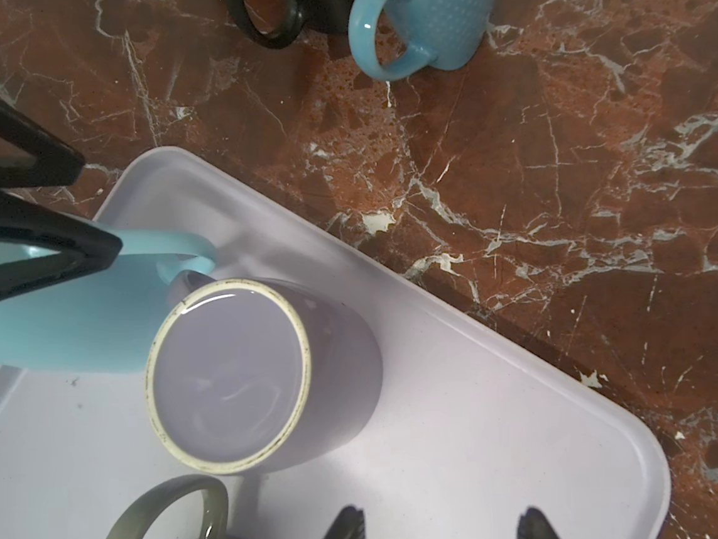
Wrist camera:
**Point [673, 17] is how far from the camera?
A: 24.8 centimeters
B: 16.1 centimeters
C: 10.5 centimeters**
A: 24.8 centimeters

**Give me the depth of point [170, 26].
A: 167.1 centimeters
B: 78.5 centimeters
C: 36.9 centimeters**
C: 36.9 centimeters

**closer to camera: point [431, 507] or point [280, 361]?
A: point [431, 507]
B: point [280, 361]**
B: point [280, 361]

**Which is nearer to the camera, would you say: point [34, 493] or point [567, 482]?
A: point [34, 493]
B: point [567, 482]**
B: point [567, 482]

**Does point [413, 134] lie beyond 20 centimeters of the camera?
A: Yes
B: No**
A: Yes

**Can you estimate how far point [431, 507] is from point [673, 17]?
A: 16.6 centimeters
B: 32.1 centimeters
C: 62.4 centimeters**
B: 32.1 centimeters

